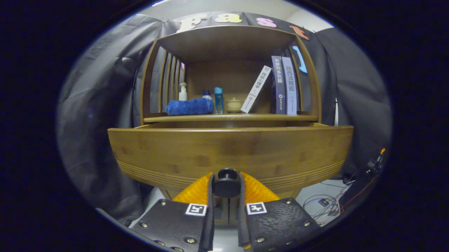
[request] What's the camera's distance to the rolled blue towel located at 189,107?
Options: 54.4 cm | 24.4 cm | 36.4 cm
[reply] 36.4 cm
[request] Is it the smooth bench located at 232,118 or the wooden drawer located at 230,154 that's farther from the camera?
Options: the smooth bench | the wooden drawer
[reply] the smooth bench
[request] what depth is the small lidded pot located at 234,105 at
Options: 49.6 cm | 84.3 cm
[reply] 49.6 cm
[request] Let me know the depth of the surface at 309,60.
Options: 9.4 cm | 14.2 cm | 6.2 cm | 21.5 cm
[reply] 21.5 cm
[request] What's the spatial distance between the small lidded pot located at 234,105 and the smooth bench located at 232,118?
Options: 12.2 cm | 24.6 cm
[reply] 24.6 cm
